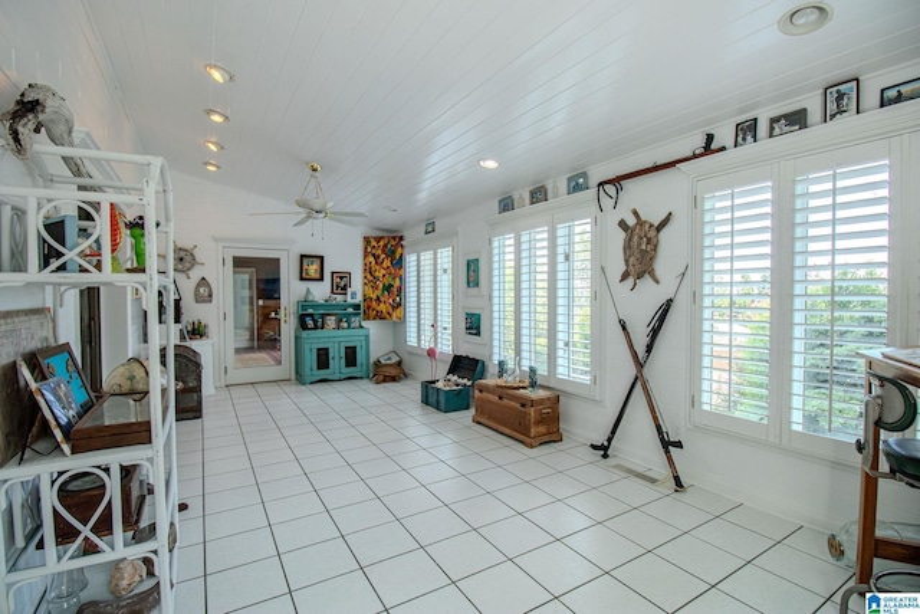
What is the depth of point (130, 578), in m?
1.992
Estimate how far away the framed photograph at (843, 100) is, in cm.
234.0
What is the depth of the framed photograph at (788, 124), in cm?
255.5
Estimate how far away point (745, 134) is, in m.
2.764
